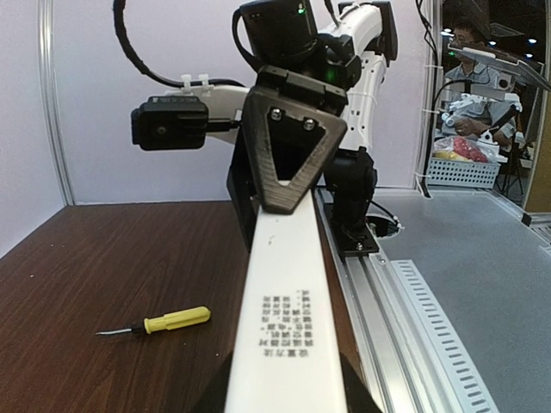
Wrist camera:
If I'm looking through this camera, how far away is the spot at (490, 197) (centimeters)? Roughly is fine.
The depth is 68 cm.
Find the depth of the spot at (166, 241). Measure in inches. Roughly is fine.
The camera is 20 in from the spot at (166, 241).
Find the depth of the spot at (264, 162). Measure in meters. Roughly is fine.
Close to 0.15 m.
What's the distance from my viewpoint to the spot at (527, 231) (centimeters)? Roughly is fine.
Around 50 cm.
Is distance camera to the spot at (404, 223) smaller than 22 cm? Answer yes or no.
No.
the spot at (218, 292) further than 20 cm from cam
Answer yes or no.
Yes.
